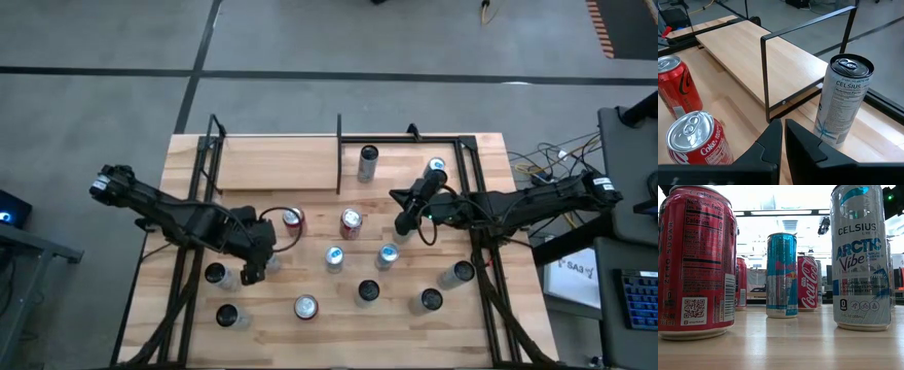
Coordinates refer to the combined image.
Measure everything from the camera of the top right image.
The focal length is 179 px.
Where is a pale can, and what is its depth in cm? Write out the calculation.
Location: (842, 99)
Edge pixels: (821, 93), (859, 106)
Span in pixels = √((859 - 821)² + (106 - 93)²) = 40 px
Real span ≈ 5.2 cm
Distance = focal length · real span / span in pixels = 179 · 5.2 / 40 = 23.3 cm
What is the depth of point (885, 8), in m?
3.114
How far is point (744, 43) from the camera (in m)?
0.515
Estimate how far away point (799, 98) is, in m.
0.405
